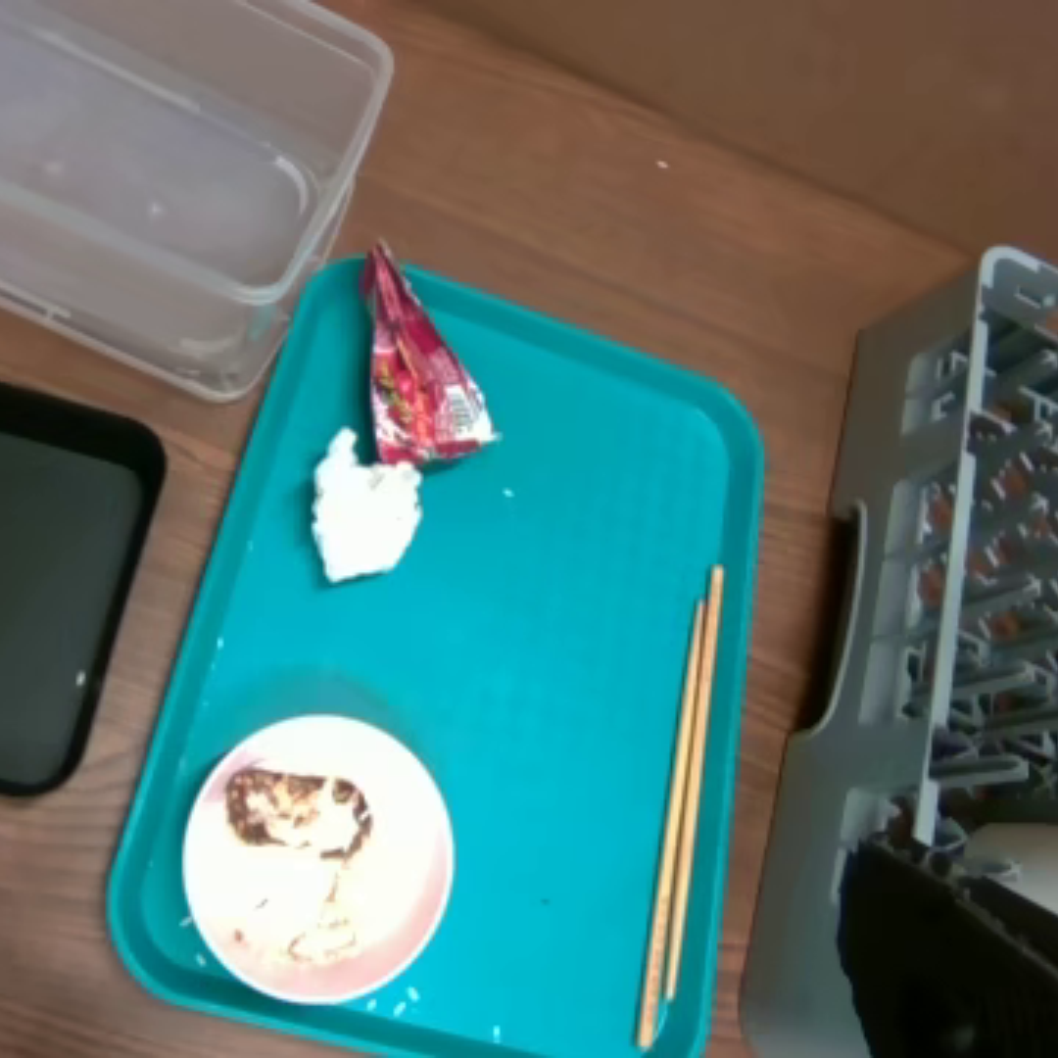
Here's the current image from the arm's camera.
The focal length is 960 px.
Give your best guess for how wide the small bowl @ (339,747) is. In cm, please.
12.8cm
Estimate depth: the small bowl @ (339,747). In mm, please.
468mm
